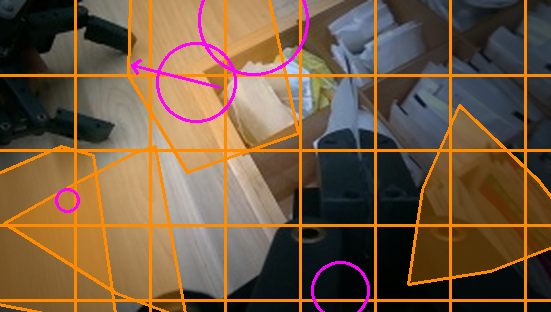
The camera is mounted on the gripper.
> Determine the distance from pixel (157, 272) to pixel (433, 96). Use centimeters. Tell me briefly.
Straight line: 20.2cm.
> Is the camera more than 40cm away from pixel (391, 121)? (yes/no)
No.
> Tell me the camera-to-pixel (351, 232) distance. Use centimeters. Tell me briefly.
8.1cm or so.
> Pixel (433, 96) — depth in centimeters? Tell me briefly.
21.2cm, roughly.
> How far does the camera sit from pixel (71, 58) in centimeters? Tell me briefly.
About 40.8cm.
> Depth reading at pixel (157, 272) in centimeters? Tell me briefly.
Around 28.0cm.
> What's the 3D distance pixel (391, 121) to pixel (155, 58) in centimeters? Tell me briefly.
That's roughly 24.5cm.
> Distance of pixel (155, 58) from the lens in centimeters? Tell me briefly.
I'd say 38.3cm.
